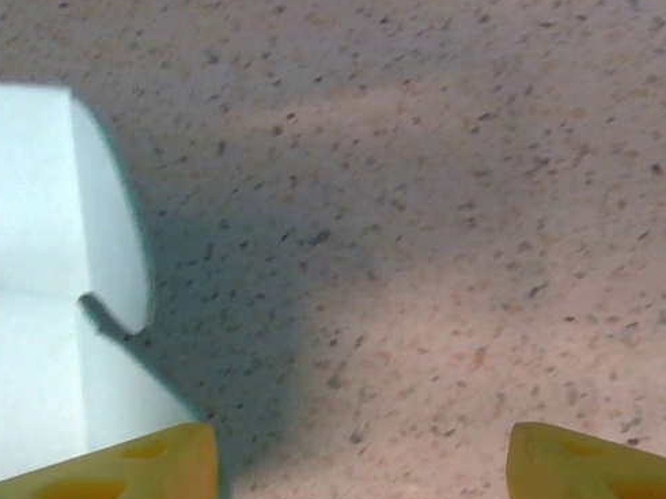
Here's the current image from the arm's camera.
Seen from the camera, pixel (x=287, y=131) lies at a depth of 7 in.
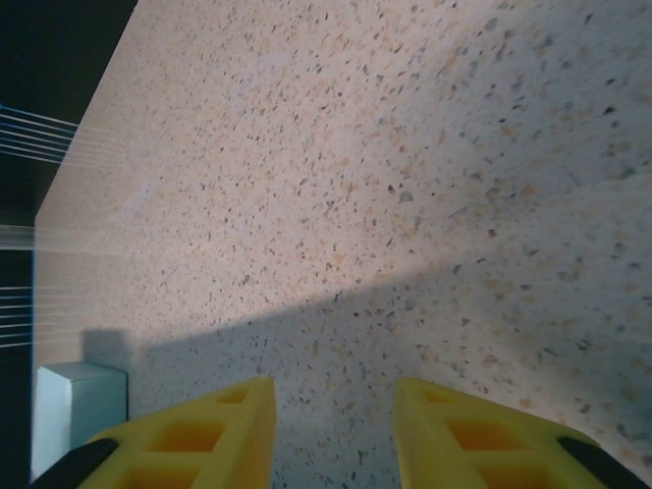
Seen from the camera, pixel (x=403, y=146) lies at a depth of 5 in.
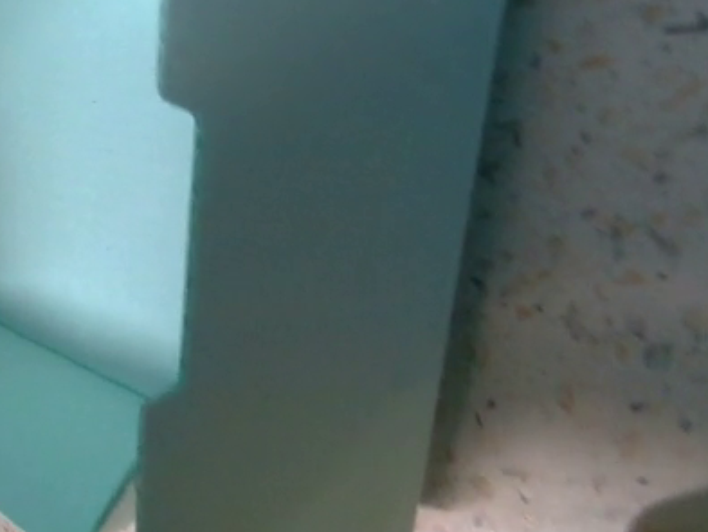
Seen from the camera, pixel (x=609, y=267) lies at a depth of 4 in.
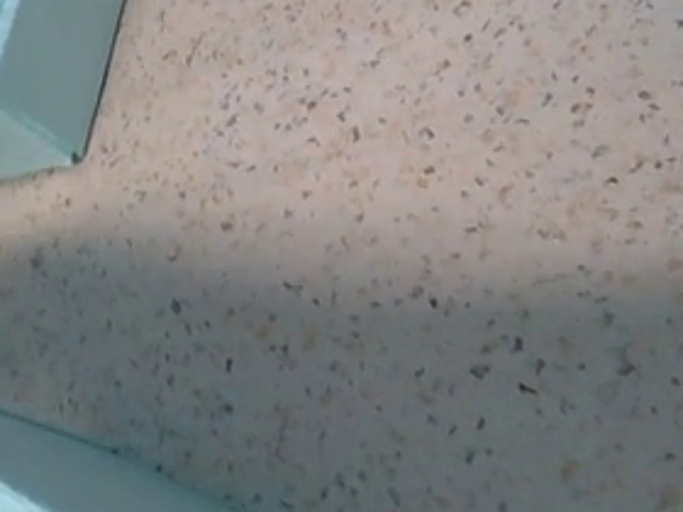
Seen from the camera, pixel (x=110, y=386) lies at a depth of 11 in.
